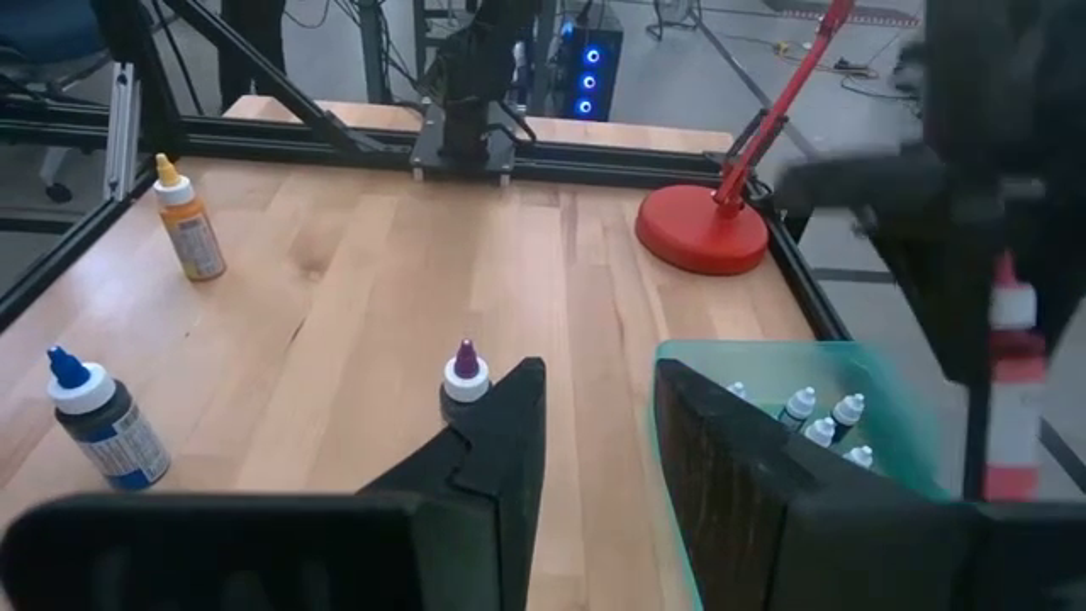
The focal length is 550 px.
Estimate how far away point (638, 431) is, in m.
0.43
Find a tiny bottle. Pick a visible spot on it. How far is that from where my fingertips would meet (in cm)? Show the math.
Where the fingertips would meet: at (593, 399), depth: about 10.9 cm
Tiny bottle: at (182, 211), depth: about 46.9 cm
Forward = object depth - fingertip depth = 46.9 - 10.9 = 36.0 cm
Right of the fingertips: about -31.7 cm
Down from the fingertips: about -9.9 cm
Straight-line distance = sqrt(forward^2 + right^2 + down^2) = sqrt(36.0^2 + (-31.7)^2 + (-9.9)^2) = 49.0 cm
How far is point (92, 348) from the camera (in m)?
0.45
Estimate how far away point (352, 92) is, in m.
2.68
